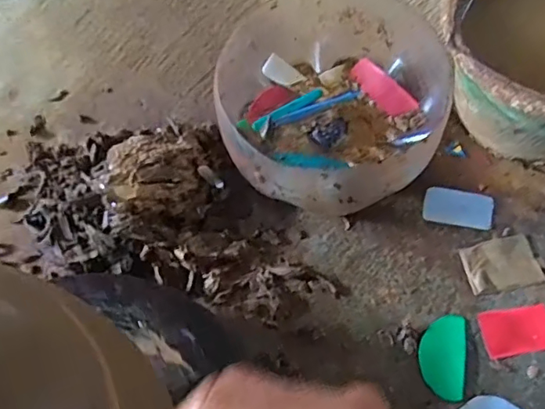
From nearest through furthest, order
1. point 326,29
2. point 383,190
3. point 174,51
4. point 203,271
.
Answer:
point 383,190
point 203,271
point 326,29
point 174,51

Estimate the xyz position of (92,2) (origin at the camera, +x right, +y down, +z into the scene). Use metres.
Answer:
(-0.260, -0.291, 0.768)

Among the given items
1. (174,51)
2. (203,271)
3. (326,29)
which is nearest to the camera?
(203,271)

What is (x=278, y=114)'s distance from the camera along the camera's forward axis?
0.653 m

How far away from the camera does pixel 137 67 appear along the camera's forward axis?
0.718 m

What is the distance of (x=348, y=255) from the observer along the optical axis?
595 millimetres

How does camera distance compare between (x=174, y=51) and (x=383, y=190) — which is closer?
(x=383, y=190)

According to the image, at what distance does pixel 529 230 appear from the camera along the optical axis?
0.594 m

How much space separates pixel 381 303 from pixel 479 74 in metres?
0.252

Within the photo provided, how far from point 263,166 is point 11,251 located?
1.058 ft

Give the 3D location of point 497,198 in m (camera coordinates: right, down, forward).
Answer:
(0.258, -0.007, 0.610)

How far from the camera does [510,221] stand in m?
0.599

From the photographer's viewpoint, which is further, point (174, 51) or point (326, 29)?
point (174, 51)

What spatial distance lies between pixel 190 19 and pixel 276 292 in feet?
1.351

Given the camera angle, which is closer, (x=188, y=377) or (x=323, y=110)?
(x=188, y=377)

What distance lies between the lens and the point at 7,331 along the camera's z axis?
9.13 inches

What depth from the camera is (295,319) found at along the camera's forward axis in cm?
56.7

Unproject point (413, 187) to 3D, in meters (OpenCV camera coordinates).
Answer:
(0.163, -0.019, 0.614)

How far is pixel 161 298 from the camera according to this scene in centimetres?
49.2

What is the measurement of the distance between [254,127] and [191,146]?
87 mm

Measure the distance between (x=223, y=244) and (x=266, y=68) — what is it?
0.230 m

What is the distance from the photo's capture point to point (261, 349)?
1.849ft

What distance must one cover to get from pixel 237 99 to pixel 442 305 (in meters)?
0.336
